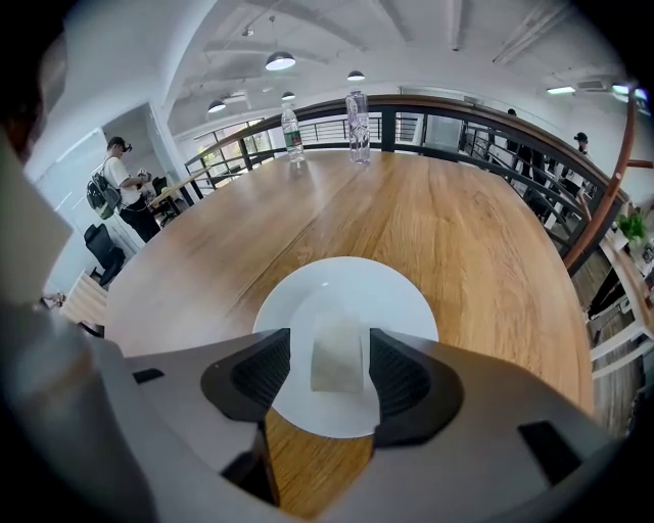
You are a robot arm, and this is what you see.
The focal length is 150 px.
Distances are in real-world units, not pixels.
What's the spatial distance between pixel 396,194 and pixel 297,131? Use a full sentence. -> distance from pixel 396,194 to pixel 297,131 is roughly 17.9 inches
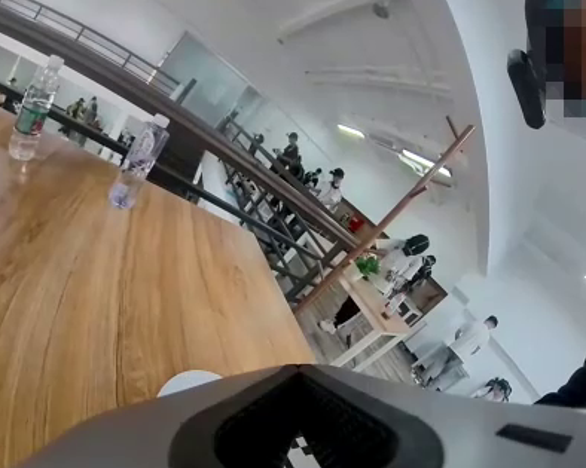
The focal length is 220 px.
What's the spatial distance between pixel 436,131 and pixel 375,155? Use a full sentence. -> distance from pixel 436,131 to pixel 375,155 is roughly 67.7 inches
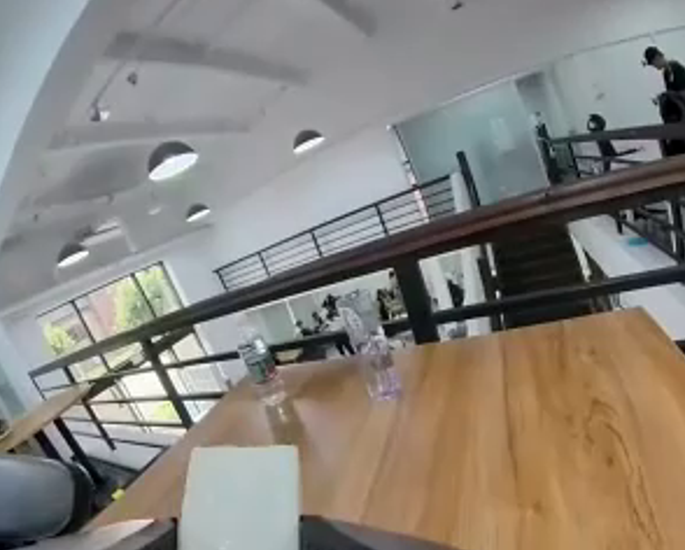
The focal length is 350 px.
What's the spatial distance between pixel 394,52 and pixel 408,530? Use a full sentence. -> distance from pixel 394,52 to pixel 408,530 is roughly 223.0 inches
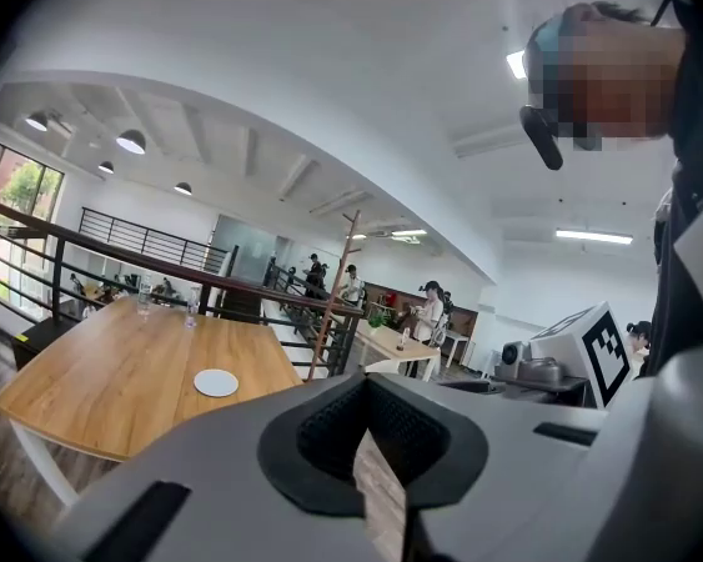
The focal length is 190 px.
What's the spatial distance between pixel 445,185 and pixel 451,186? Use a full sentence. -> distance from pixel 445,185 to pixel 451,186 is roughly 6.3 inches
